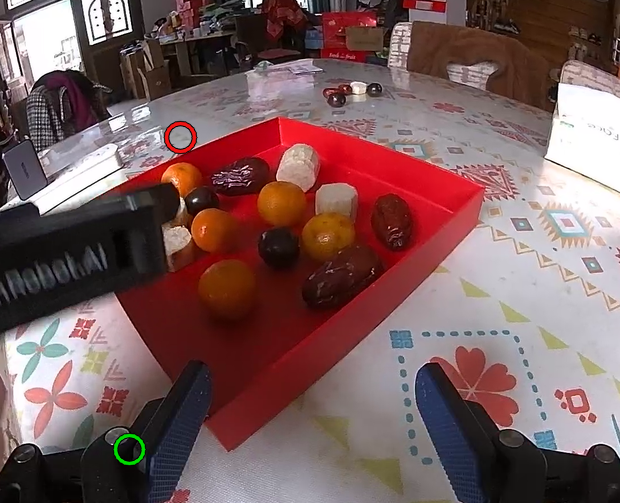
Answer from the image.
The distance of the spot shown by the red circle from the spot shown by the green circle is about 463 mm.
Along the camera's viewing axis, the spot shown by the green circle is 63 mm out.
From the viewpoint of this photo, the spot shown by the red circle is 452 mm away.
